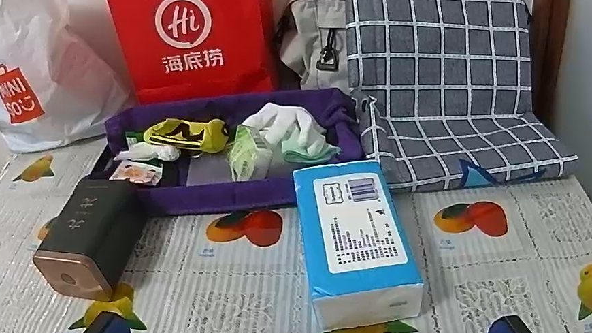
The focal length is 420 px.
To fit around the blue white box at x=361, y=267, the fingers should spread 9 cm.
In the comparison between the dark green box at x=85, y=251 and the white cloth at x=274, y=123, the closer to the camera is the dark green box.
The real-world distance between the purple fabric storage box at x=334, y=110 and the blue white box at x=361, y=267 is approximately 28 cm.
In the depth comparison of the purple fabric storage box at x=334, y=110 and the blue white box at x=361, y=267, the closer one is the blue white box.
